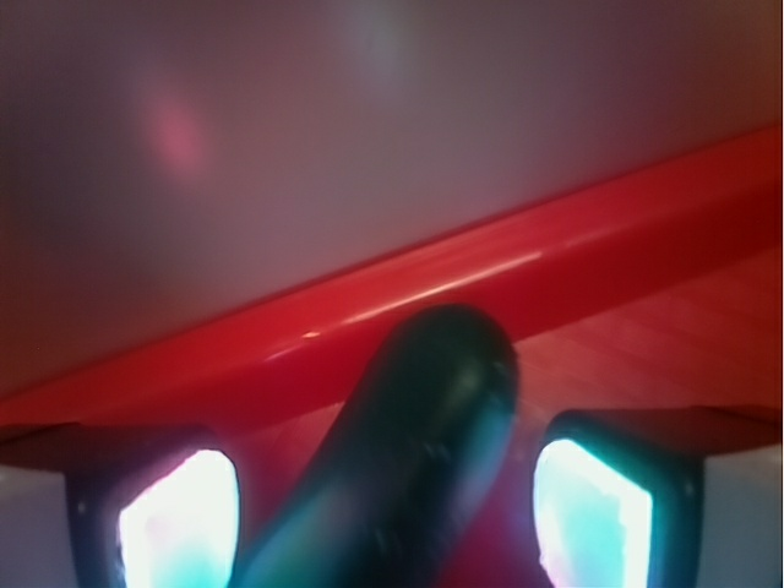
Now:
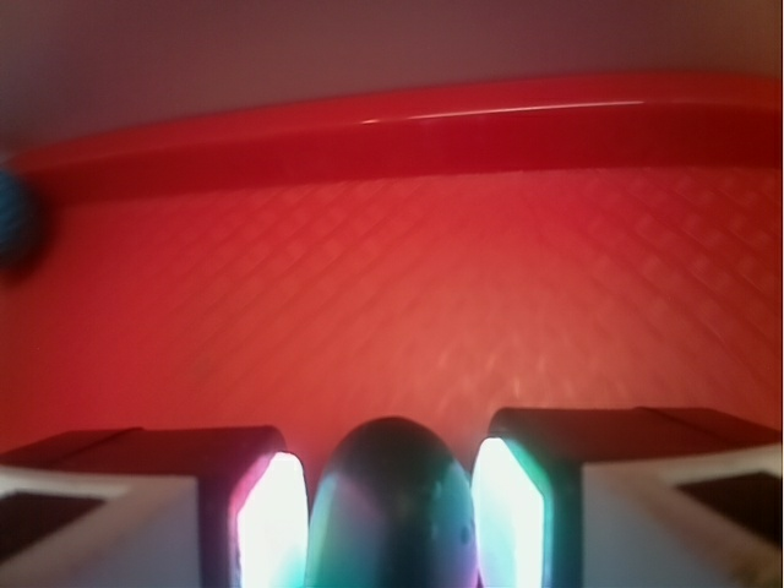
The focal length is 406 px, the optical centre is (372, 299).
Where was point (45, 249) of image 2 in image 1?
out of view
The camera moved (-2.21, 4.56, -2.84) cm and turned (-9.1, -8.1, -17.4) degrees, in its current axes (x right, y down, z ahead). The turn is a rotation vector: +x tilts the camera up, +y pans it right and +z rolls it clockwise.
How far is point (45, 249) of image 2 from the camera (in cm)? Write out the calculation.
Same point in image 1: out of view, so can't triangulate
Depth by eye ~ 14.5 cm
